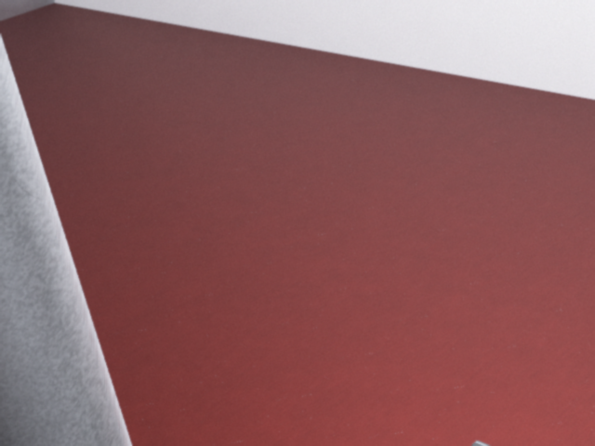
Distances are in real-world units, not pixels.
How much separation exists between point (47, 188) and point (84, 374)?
0.051m

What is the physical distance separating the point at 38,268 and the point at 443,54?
3.632m

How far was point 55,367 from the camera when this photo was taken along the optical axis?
36.7 cm

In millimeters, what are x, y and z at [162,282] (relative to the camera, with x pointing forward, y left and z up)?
(2672, 258, -112)

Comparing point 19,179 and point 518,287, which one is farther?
point 518,287

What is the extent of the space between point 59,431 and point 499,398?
6.509ft

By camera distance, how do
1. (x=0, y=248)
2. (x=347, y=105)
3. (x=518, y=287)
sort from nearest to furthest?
(x=0, y=248) < (x=518, y=287) < (x=347, y=105)

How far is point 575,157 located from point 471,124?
1.035 feet

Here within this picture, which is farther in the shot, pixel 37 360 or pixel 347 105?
pixel 347 105

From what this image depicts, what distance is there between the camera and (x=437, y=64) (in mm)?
3950

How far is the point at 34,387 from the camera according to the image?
14.32 inches

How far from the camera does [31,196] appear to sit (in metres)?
0.360

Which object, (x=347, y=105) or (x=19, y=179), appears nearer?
(x=19, y=179)

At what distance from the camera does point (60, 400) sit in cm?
37.0

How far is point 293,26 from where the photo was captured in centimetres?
414.0

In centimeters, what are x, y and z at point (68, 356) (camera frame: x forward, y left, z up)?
(37.2, 6.1, -3.5)

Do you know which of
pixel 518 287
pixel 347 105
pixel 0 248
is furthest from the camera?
pixel 347 105

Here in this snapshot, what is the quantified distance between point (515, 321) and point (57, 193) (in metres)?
1.082

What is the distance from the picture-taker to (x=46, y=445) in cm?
36.9

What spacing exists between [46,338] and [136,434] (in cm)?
184.5

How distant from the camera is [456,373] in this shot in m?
2.375

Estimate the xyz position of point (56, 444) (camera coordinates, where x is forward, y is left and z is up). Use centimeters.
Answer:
(37.1, 6.4, -5.9)

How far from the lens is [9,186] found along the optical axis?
35.1 cm
